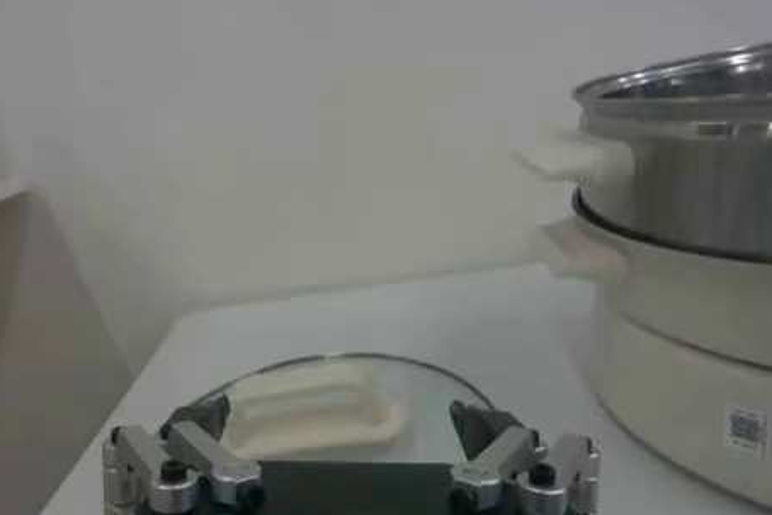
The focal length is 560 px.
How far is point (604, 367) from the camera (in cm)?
37.9
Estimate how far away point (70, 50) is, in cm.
64.2
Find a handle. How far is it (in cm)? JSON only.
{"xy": [580, 158], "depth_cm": 30.3}
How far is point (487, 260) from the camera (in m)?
0.678
